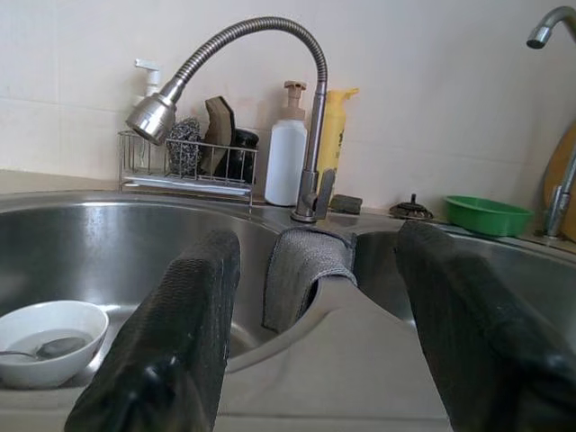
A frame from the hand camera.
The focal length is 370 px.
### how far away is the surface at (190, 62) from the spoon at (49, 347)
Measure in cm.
Looks like 34.2cm.

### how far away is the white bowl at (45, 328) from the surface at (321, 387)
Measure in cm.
Looks like 36.6cm.

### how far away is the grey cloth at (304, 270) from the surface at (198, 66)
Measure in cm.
Looks like 23.4cm.

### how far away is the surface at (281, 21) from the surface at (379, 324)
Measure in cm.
Looks like 34.9cm.

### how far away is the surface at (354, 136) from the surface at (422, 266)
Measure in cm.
Looks like 55.0cm.

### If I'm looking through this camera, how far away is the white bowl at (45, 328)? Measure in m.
0.409m.

